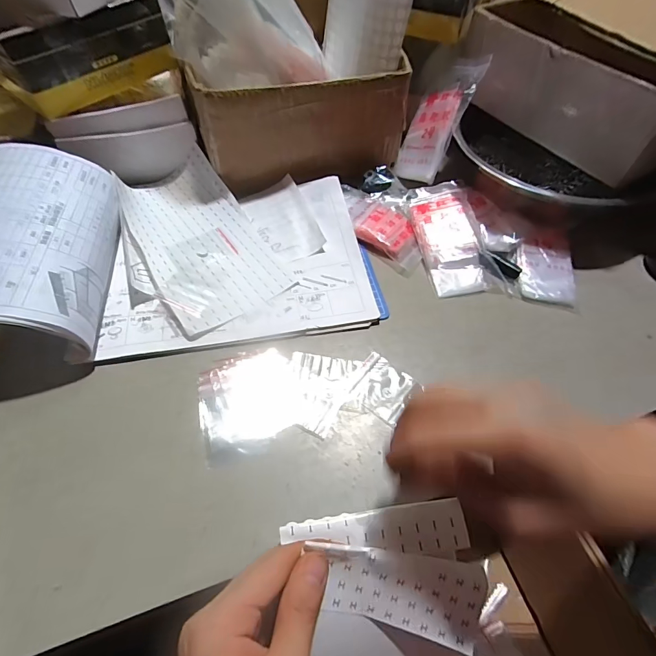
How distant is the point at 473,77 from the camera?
45.0 centimetres

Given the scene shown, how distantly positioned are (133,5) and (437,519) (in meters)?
0.585

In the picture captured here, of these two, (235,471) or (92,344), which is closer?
(235,471)

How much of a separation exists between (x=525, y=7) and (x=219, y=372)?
0.572m

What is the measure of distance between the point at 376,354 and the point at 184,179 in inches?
13.52

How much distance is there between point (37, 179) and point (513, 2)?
1.940 ft

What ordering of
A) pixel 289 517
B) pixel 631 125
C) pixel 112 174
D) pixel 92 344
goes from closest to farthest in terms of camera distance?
pixel 289 517, pixel 92 344, pixel 631 125, pixel 112 174

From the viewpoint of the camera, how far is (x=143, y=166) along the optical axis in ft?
1.567

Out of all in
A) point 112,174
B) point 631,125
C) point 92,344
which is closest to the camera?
point 92,344

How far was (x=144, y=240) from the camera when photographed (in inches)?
16.02

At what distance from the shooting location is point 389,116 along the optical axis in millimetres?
464

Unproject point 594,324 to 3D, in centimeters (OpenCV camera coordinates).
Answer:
(26.7, -0.4, 37.7)

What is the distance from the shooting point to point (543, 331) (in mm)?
368

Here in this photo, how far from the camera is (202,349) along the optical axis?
345mm

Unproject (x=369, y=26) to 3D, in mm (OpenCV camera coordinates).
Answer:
(48, -348, 434)

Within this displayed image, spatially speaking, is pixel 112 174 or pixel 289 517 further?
pixel 112 174

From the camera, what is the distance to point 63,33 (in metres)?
0.378

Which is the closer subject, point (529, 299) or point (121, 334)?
point (121, 334)

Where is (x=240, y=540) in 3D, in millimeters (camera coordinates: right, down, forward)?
(-61, 148, 262)

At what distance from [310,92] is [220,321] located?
0.268 metres

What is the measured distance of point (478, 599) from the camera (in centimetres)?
24.2

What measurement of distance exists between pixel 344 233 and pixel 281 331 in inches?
5.69

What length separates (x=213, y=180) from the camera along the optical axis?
46.4 cm
